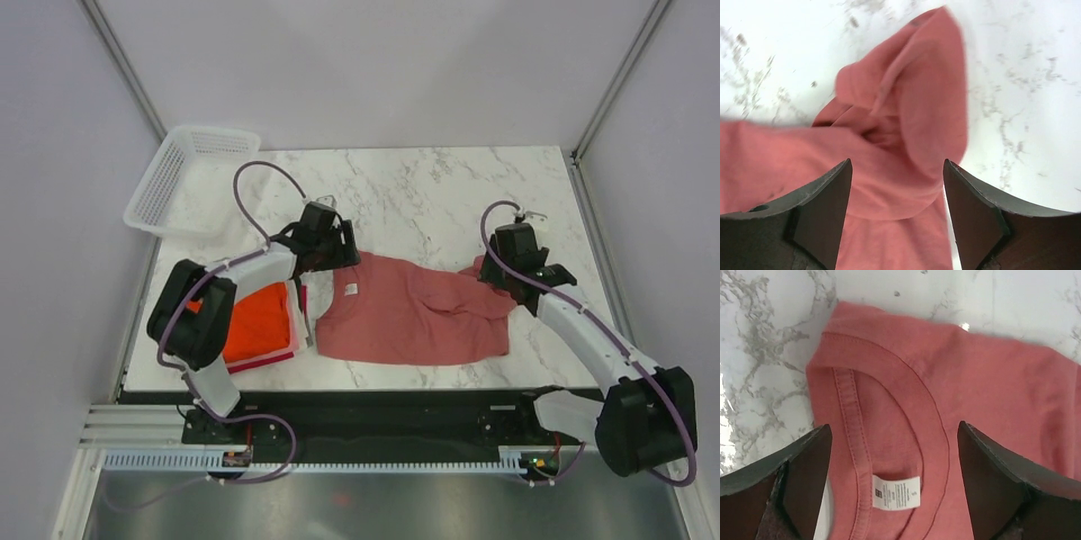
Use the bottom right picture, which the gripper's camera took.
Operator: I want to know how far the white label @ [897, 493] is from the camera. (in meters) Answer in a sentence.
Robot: From the lens, the white label @ [897, 493] is about 0.194 m away.
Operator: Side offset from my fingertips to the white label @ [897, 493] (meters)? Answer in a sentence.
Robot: Lining my fingers up with the white label @ [897, 493] takes a sideways move of 0.002 m to the right.
